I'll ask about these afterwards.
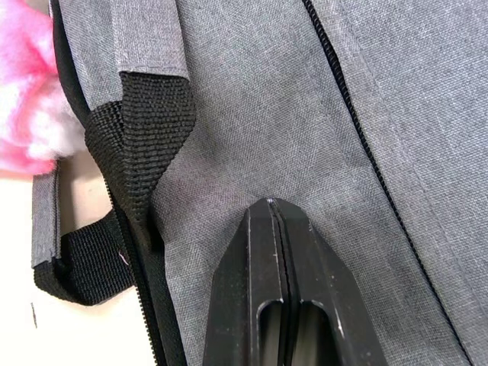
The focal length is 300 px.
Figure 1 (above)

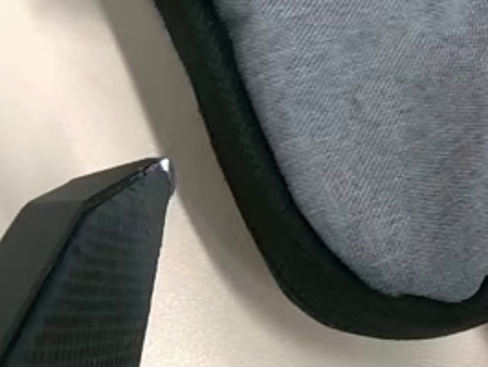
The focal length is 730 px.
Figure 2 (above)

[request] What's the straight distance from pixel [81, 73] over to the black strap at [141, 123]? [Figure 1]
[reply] ~40 millimeters.
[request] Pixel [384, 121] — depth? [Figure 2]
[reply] ~129 millimeters.
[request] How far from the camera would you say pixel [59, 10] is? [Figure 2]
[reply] ~153 millimeters.
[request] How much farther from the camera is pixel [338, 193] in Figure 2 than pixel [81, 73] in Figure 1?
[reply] 27 millimeters.
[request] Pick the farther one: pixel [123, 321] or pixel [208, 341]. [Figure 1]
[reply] Pixel [123, 321].
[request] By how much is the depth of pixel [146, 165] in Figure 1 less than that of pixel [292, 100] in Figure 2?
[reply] 51 millimeters.
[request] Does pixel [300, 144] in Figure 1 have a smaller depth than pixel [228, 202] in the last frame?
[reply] Yes.
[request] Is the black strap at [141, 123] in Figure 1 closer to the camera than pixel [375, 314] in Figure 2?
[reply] Yes.
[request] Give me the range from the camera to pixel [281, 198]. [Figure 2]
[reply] ~131 millimeters.
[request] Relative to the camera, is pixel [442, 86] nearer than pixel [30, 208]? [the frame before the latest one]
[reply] Yes.
